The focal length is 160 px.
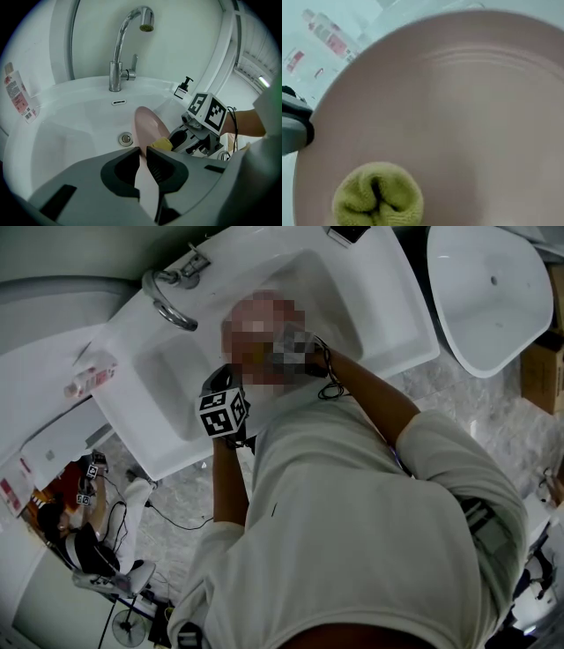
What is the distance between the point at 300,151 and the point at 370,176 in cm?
6.9

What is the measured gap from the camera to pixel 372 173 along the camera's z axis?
7.3 cm

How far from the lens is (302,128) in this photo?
3.55 inches

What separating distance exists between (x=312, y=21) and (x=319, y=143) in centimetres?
44.0

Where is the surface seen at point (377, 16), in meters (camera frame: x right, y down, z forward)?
(-0.105, -0.252, 0.401)

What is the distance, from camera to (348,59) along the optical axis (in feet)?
1.47

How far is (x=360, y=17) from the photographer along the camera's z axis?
47.8cm

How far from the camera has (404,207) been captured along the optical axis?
6.9cm

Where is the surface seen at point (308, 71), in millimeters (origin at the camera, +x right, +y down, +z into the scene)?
(-943, -403, 1204)

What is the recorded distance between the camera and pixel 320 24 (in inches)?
14.88

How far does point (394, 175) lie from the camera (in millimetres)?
73

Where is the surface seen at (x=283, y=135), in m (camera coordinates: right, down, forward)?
(-0.086, 0.010, 0.079)

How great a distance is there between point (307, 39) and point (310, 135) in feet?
4.43

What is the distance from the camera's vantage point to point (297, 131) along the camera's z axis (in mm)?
86

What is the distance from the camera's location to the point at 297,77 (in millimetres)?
1176
